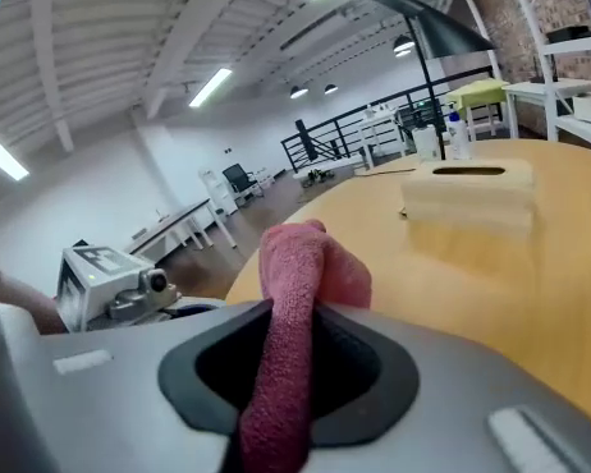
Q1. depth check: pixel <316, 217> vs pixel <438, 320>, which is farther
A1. Pixel <316, 217> is farther.

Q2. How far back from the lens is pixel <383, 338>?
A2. That's 68 millimeters.

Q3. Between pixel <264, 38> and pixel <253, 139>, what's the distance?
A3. I'd say 2335 millimeters.

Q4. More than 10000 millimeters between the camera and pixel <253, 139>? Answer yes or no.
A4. No.

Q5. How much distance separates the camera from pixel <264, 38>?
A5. Estimated at 2317 millimeters.

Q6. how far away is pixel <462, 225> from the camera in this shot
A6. Pixel <462, 225> sits about 263 millimeters away.

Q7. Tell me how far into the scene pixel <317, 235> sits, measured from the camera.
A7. I'd say 117 millimeters.

